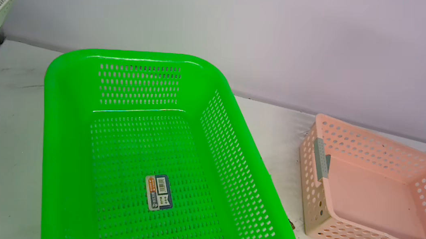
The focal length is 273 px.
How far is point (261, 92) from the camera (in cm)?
63.5
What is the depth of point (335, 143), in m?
0.555
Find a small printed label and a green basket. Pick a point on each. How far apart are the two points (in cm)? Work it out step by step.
Small printed label: at (157, 192), depth ≈ 41.2 cm
Green basket: at (60, 173), depth ≈ 29.3 cm
Offset in the image plane ≈ 8.6 cm
Depth offset = 41.2 - 29.3 = 11.9 cm
Straight-line distance = √(offset in the image plane² + depth offset²) = √(8.6² + 11.9²) = 14.7 cm
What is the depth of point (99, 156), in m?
0.417
